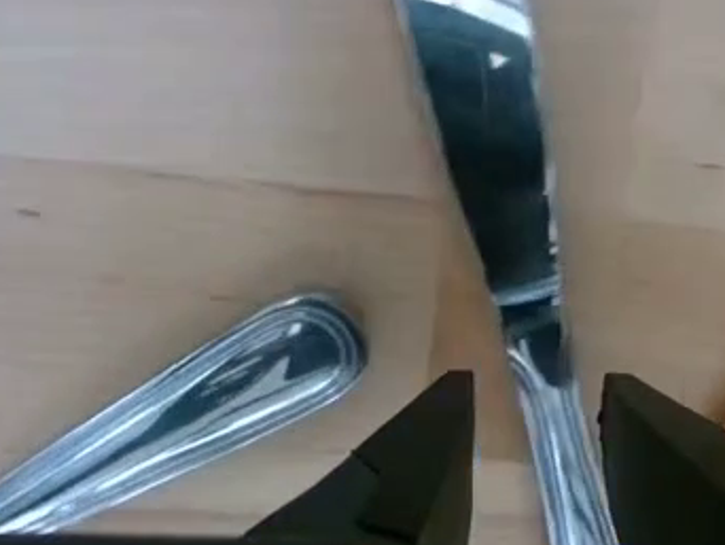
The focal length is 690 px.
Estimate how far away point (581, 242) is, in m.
0.116
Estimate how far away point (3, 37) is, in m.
0.100
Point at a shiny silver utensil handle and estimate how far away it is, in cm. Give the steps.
Location: (285, 363)
Endpoints: (125, 396), (170, 477)
Size in pixels = √((170 − 125)² + (477 − 396)²) = 93 px
Physical size ≈ 1.7 cm
Depth = focal length × physical size ÷ size in pixels = 690 × 1.7 ÷ 93 = 12.6 cm
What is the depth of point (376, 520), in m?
0.061
